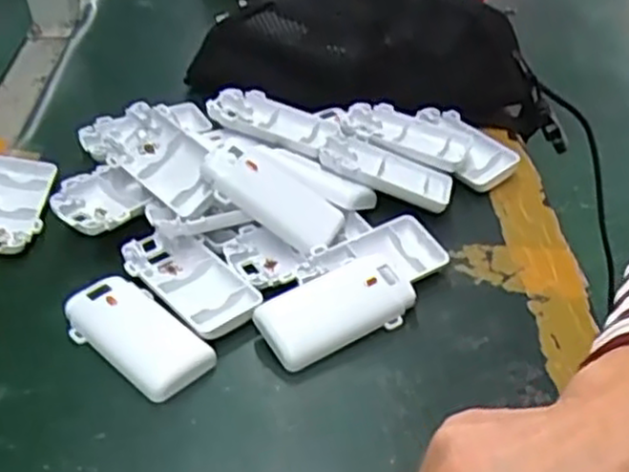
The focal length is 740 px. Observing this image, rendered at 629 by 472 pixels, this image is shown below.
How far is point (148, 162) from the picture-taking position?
499 mm

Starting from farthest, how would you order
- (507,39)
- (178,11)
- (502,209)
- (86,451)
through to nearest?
(178,11) > (507,39) > (502,209) > (86,451)

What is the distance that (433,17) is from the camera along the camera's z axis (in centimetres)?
58.0

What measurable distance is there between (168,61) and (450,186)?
1.156 feet

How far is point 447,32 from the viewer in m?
0.573

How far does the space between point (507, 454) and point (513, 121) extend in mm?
443

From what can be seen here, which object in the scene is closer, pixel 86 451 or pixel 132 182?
pixel 86 451

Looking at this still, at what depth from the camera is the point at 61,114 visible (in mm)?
602

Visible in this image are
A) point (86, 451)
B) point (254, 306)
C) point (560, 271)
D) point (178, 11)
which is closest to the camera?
point (86, 451)

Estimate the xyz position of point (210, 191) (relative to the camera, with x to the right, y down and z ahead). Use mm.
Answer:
(-65, -27, 467)

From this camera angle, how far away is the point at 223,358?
0.411 metres

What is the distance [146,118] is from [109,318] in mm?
157

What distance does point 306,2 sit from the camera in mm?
640

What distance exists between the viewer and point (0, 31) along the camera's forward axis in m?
0.835

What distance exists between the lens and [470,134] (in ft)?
1.849

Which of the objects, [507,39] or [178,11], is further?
[178,11]

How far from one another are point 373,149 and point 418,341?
17.2cm

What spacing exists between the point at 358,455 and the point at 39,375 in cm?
18.0

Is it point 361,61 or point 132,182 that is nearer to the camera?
point 132,182

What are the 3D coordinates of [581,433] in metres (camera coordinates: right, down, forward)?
(0.084, 0.062, 0.224)

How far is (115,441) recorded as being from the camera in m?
0.366

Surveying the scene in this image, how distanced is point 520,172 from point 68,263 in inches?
12.81

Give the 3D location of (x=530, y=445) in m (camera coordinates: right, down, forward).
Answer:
(0.068, 0.066, 0.224)
